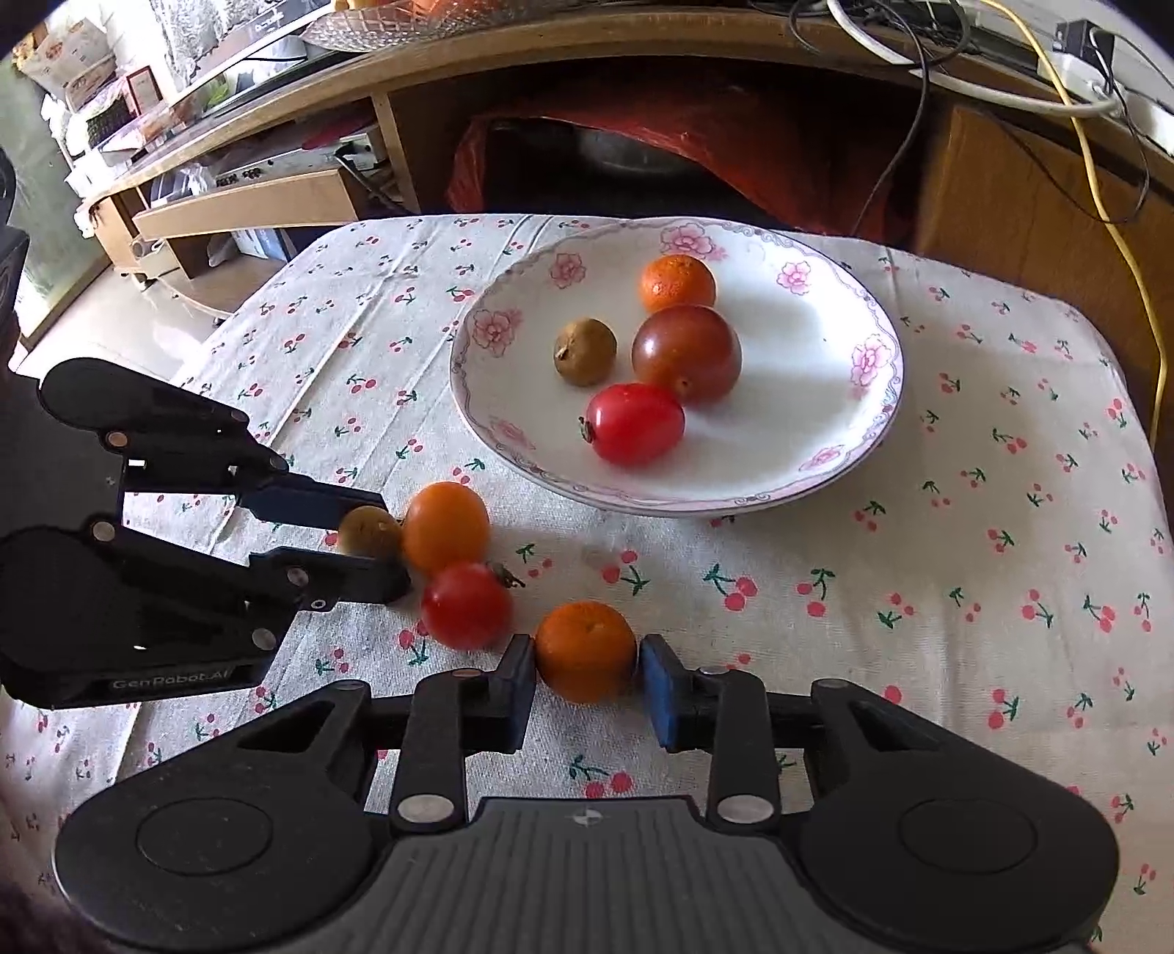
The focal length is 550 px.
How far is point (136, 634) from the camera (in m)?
0.095
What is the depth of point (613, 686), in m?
0.141
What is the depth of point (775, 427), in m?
0.199
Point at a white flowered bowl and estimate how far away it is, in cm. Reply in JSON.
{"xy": [813, 402], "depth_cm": 20.1}
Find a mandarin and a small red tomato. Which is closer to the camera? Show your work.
Mandarin: at (585, 647), depth ≈ 13.7 cm
Small red tomato: at (629, 425), depth ≈ 18.1 cm
Compare the depths: 13.7 < 18.1
Closer: mandarin
